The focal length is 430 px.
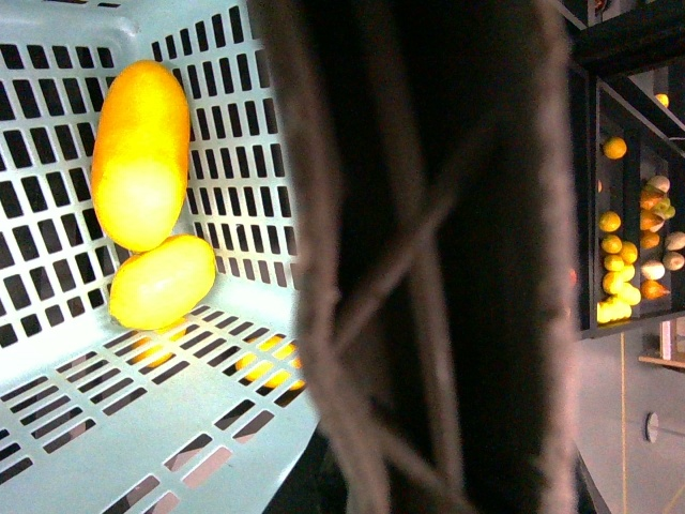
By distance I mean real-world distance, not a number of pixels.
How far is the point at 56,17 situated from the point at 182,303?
0.20 metres

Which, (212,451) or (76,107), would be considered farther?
(76,107)

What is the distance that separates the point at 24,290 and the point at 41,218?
0.159 feet

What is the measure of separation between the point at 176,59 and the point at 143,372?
20.7 centimetres

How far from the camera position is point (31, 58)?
0.864ft

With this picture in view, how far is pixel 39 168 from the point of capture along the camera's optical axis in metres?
0.27

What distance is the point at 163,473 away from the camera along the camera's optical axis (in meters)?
0.20

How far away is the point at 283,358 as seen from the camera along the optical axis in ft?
0.89

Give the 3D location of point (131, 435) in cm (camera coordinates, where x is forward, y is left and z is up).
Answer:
(22.3, 11.1, -9.1)

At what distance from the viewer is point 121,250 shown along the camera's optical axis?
31.7 cm

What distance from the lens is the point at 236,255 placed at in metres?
0.32

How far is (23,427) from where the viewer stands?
0.770 ft

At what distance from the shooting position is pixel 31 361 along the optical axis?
28.1 centimetres

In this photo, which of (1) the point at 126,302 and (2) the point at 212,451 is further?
(1) the point at 126,302

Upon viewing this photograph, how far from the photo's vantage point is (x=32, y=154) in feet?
0.89

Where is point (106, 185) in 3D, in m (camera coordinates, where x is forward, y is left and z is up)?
(0.250, 0.139, 0.046)

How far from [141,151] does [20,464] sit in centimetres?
17.9

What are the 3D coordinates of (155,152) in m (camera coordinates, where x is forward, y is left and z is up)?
(0.262, 0.115, 0.068)

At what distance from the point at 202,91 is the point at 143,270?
0.412ft

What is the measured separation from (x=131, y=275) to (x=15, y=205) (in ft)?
0.27
